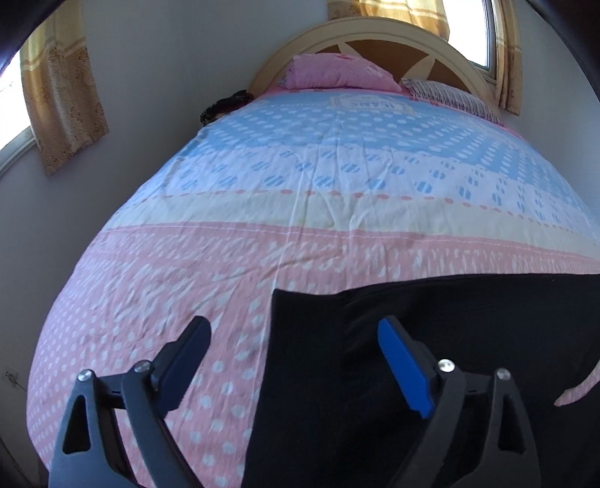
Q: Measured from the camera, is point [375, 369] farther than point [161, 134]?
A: No.
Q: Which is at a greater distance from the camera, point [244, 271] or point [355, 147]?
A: For point [244, 271] versus point [355, 147], the deeper object is point [355, 147].
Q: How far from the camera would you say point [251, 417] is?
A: The distance between the lens and point [251, 417] is 0.125 m.
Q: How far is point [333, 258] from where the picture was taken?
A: The estimated depth of point [333, 258] from the camera is 0.215 m.
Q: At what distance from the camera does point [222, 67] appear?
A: The depth of point [222, 67] is 1.224 m.
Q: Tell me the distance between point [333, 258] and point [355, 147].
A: Taking depth into account, point [333, 258] and point [355, 147] are 0.276 m apart.
